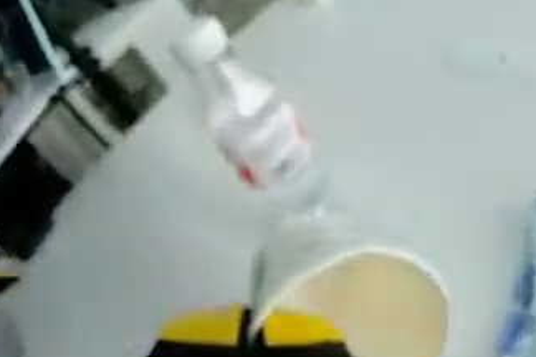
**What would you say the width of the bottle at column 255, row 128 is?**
4.9 cm

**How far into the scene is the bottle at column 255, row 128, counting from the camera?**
20.8 cm

